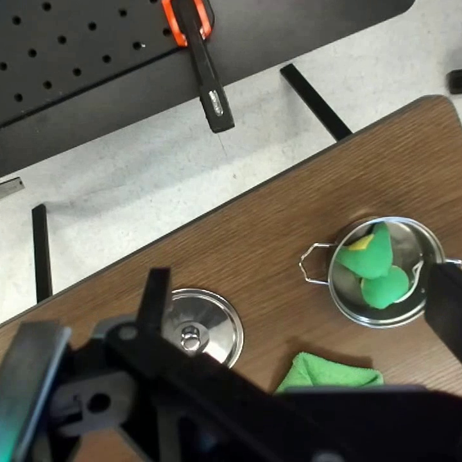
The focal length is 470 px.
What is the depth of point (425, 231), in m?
0.41
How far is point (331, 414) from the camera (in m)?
0.08
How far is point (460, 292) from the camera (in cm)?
14.1
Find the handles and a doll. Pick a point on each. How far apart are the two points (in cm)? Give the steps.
Handles: pixel (301, 262), depth: about 43.4 cm
Doll: pixel (369, 258), depth: about 40.7 cm
Offset across the image: about 5.4 cm
Depth offset = 43.4 - 40.7 = 2.7 cm
Total distance = sqrt(offset across the image^2 + depth offset^2) = sqrt(5.4^2 + 2.7^2) = 6.0 cm
